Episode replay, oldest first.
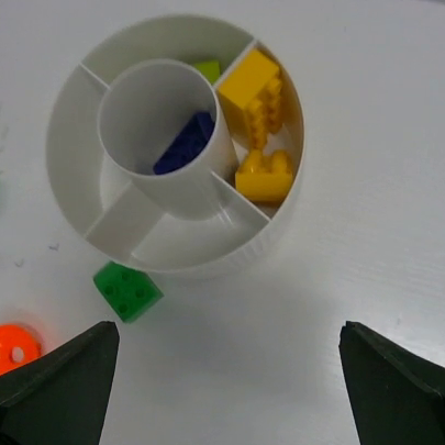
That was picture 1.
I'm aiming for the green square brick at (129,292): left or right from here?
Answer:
left
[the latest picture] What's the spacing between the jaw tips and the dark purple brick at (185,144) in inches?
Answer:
about 6.2 inches
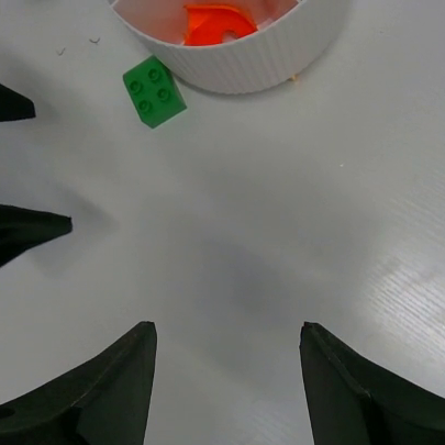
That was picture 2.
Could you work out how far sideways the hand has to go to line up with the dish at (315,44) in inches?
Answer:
right 2.1 inches
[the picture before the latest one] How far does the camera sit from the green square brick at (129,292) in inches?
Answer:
about 12.2 inches
